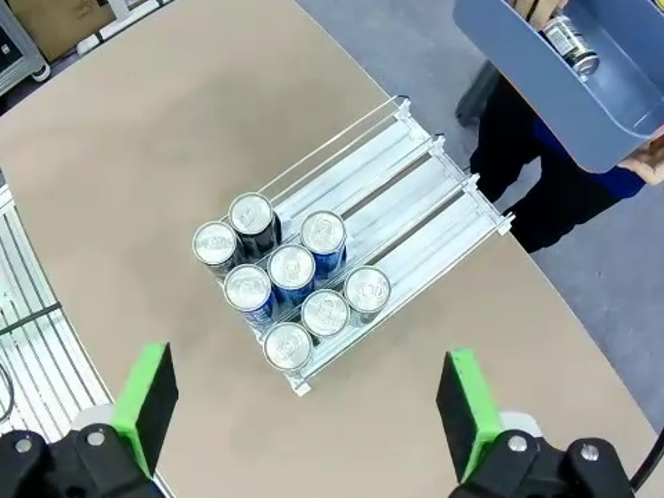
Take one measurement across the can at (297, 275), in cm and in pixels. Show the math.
True size ~ 4.6 cm
Endpoints: (270, 275), (313, 275)
Apparent size = 313 - 270 = 43 px
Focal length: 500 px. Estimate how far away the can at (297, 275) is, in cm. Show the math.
Distance from the camera = focal length * true size / apparent size = 500 * 4.6 / 43 = 53.5 cm
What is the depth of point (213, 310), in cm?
66.6
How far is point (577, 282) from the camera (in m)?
1.539
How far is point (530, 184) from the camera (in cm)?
161.8
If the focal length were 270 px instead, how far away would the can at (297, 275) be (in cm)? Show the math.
Distance from the camera = focal length * true size / apparent size = 270 * 4.6 / 43 = 28.9 cm
